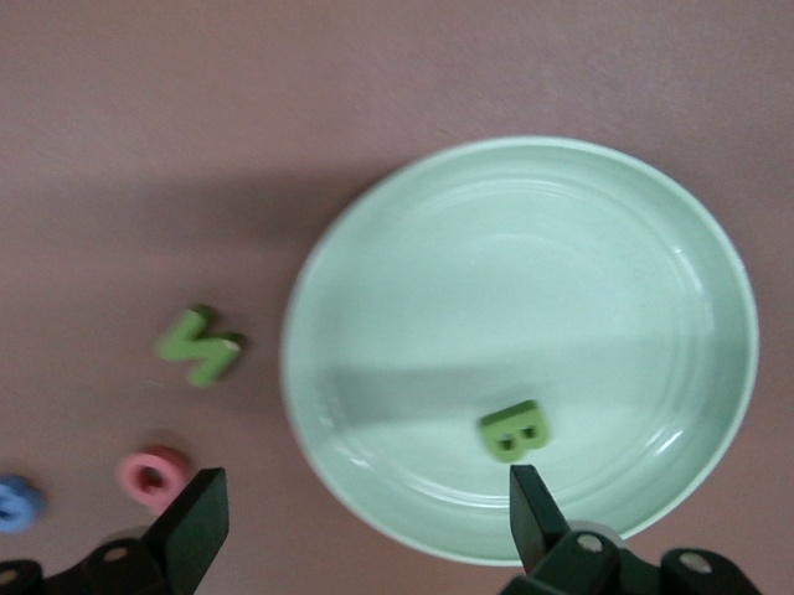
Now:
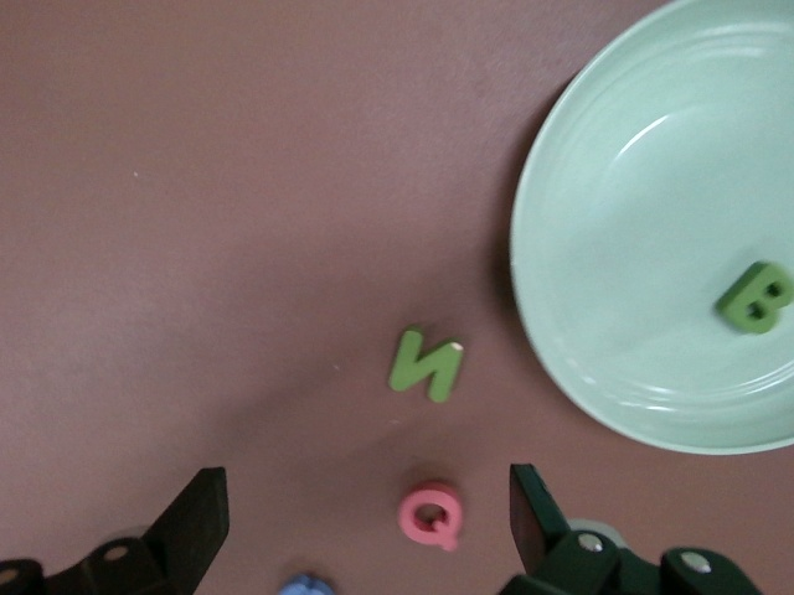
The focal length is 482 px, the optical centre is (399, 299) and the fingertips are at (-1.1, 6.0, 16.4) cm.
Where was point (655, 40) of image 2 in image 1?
[524, 159]
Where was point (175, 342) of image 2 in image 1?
out of view
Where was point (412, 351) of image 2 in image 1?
[187, 330]
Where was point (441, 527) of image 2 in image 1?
[156, 492]
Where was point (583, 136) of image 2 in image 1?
[428, 214]
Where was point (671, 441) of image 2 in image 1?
[378, 516]
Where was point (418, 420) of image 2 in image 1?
[174, 392]
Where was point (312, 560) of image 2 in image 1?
[30, 469]
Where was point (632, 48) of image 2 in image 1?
[504, 157]
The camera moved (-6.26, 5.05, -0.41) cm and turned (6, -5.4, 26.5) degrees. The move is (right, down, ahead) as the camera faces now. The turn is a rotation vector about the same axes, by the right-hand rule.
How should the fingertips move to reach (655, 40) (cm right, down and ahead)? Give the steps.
Same point in image 1: (524, 159)
Lens distortion: small
Without the rotation = (524, 159) rotated by (-6, 5.4, -26.5) degrees = (503, 158)
Disparity in x = 503 − 655 = -152 px
Pixels from centre = 503 − 399 = 104 px
Depth = (focal length × move right − pixels from centre × move ahead) / disparity = (482 × (-6.26) − 104 × (-0.41)) / (-152) = (-3017.32 − (-42.64)) / (-152) = -2974.68 / (-152) = 19.6 cm
Right of the camera ≈ 10.5 cm
Down from the camera ≈ -10.7 cm
From the fingertips = (right, down, depth) − fingertips = (10.5, -10.7, 19.6) − (-1.1, 6.0, 16.4) = (11.6, -16.7, 3.2) cm
Between the fingers? no
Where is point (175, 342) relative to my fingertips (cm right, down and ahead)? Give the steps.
Same point in image 1: out of view, so can't triangulate
Depth by eye ≈ 24.0 cm
Right of the camera ≈ -11.3 cm
Down from the camera ≈ 2.2 cm
From the fingertips = (right, down, depth) − fingertips = (-11.3, 2.2, 24.0) − (-1.1, 6.0, 16.4) = (-10.2, -3.8, 7.6) cm
Between the fingers? no
